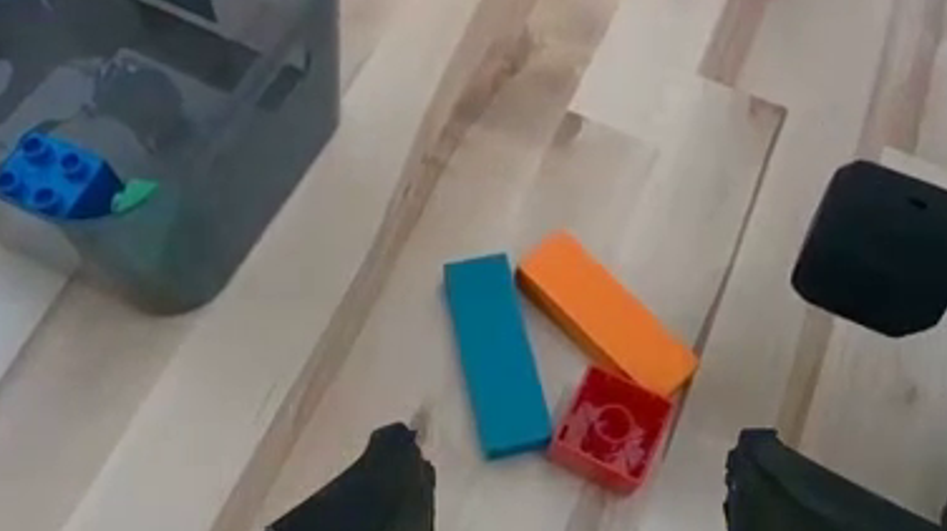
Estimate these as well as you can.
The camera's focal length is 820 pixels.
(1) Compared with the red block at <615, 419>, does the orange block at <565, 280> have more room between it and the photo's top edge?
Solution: no
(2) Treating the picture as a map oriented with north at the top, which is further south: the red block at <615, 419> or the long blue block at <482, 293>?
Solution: the red block
